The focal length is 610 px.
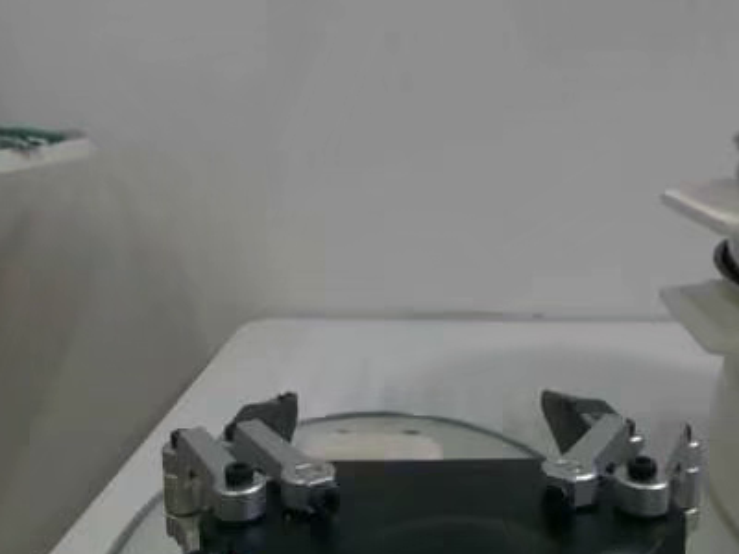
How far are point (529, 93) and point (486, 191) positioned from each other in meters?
0.107

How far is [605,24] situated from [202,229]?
1.545 ft

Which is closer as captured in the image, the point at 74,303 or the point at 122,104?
the point at 122,104

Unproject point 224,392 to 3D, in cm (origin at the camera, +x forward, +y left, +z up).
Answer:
(53.4, 12.6, -10.0)

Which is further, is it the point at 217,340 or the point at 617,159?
the point at 217,340

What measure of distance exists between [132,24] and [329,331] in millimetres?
380

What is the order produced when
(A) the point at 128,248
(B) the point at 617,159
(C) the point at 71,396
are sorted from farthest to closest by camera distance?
1. (C) the point at 71,396
2. (A) the point at 128,248
3. (B) the point at 617,159

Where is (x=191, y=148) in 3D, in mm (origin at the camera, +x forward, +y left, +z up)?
(660, 193, 139)

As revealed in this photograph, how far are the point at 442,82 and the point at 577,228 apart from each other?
20.7cm

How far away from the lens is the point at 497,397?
50.7 centimetres

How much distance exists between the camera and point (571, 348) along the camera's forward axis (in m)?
0.592

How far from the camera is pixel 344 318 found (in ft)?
2.283

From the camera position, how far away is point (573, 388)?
516 mm

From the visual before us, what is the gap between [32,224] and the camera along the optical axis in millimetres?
708

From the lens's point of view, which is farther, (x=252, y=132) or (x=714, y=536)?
(x=252, y=132)

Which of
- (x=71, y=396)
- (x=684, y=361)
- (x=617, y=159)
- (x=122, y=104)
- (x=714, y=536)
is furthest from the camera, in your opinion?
(x=71, y=396)

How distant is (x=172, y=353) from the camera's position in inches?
28.98

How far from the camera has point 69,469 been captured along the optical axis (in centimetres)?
80.4

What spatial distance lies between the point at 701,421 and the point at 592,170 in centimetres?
27.2

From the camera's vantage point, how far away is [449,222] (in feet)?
2.129

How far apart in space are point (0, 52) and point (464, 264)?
0.550 m

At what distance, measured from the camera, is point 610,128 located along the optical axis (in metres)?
0.600

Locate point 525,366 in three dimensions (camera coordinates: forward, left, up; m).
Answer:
(0.557, -0.144, -0.082)
